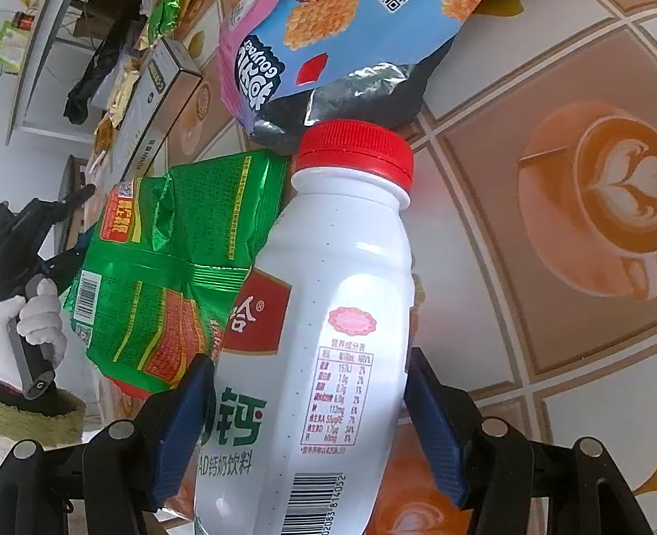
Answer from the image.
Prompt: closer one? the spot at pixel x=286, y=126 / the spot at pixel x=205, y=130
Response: The spot at pixel x=286, y=126.

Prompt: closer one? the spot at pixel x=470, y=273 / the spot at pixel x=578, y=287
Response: The spot at pixel x=578, y=287.

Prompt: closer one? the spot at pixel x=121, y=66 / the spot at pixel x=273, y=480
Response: The spot at pixel x=273, y=480.

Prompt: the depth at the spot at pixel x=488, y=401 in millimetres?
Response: 104 mm.

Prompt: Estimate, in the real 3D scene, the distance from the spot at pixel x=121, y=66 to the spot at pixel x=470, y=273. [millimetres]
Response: 1383 mm.

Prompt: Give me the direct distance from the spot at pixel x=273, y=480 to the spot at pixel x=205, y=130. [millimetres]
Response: 239 mm.

